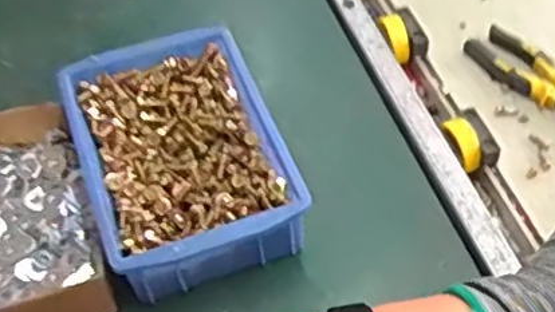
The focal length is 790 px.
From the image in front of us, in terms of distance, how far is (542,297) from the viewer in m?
0.370

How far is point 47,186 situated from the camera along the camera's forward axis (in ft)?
1.943

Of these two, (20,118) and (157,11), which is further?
(157,11)

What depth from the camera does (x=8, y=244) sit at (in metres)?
0.561

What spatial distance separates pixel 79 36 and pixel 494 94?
38.8 centimetres

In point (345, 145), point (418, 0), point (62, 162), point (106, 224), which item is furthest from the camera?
point (418, 0)

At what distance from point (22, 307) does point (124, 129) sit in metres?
0.155

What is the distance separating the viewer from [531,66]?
75.3cm

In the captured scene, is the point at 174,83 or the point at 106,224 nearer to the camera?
the point at 106,224

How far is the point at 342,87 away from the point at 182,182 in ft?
0.871

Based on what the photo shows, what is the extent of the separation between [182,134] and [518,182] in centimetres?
29.4

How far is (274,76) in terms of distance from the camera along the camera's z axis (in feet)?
2.376

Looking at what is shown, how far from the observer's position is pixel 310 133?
672 mm

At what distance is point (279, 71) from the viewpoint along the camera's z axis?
2.463ft

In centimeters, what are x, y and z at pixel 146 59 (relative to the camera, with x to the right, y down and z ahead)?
(-9.9, -7.4, 62.1)

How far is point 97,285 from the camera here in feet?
1.684

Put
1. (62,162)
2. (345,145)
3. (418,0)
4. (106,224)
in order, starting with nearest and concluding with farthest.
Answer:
(106,224) < (62,162) < (345,145) < (418,0)

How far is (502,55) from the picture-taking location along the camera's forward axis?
0.765 m

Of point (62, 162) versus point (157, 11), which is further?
point (157, 11)

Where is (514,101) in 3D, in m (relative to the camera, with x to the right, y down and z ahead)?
(0.224, -0.052, 0.738)

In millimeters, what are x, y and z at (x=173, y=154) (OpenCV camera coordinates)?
(-76, -1, 591)

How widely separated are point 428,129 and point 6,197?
0.319 m

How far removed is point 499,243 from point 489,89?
0.243m
